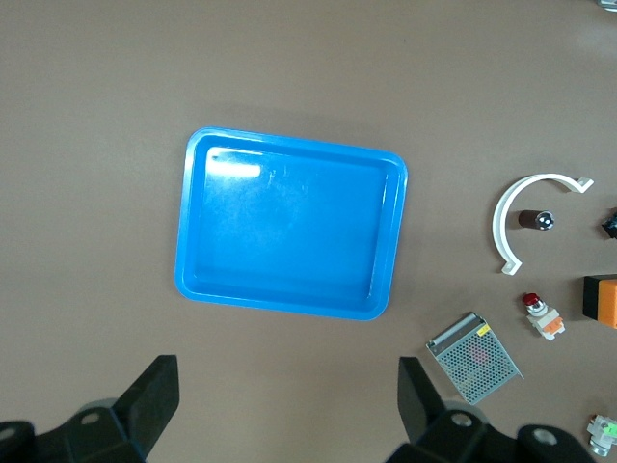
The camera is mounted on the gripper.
Q: Does the blue tray surpass 6 inches in width?
A: yes
Q: how far apart the blue tray at (x=290, y=221) and the white curved clip at (x=579, y=185)
Report lengths in inches. Reply in plain English.
A: Looks like 18.1 inches.
